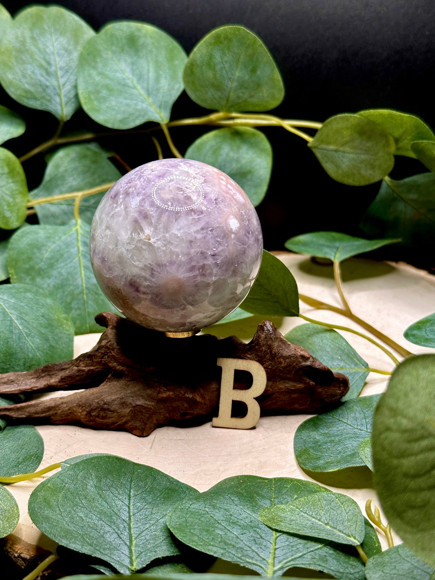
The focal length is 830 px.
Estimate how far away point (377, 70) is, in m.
0.412
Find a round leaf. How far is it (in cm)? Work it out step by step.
Location: (130, 75)
Edge pixels: (88, 113), (171, 38)
Size in the image = √((171 − 88)² + (113 − 38)²) = 112 px
True size ≈ 5.3 cm
Depth = focal length × true size / size in the image = 830 × 5.3 / 112 = 39.3 cm
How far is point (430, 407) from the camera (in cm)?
20.5
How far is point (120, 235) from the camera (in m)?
0.277
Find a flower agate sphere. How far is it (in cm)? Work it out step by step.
Location: (176, 245)
Edge pixels: (161, 160), (190, 329)
Size in the image = √((190 − 161)² + (329 − 160)²) = 171 px
True size ≈ 5.8 cm
Depth = focal length × true size / size in the image = 830 × 5.8 / 171 = 28.2 cm
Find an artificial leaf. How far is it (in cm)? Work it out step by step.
Location: (109, 510)
Edge pixels: (29, 500), (194, 497)
Size in the image = √((194 − 29)² + (500 − 497)²) = 165 px
True size ≈ 5.0 cm
Depth = focal length × true size / size in the image = 830 × 5.0 / 165 = 25.2 cm
